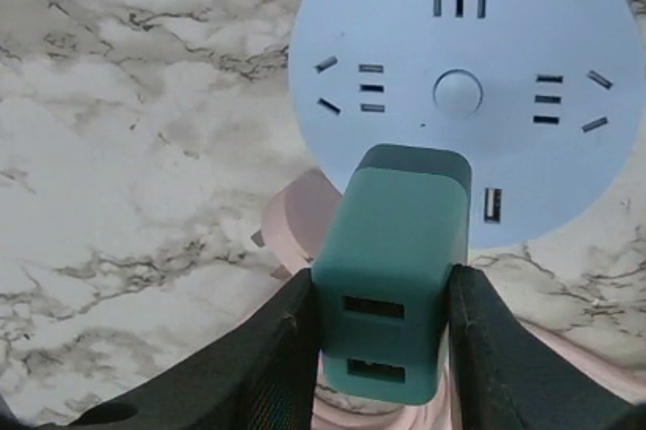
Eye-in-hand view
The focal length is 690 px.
Along whichever side is longest, how long is the teal plug at pixel (x=396, y=240)? I need it in centimetres. around 5.6 cm
I'd like to know the width of the teal plug at pixel (x=396, y=240). I need it in centimetres. around 2.5 cm
